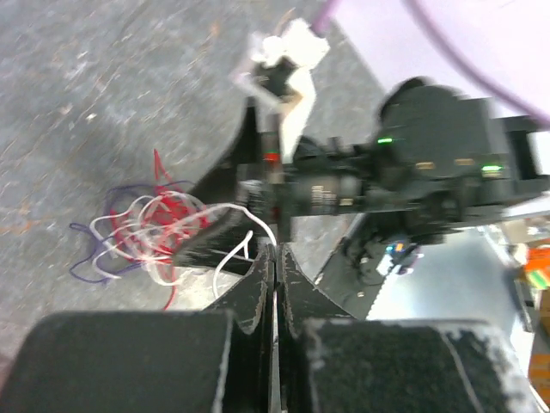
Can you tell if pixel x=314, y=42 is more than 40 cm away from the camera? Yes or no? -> No
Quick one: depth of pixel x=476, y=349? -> 3.1 cm
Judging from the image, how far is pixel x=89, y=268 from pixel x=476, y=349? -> 38.3 cm
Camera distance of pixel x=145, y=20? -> 43.6 cm
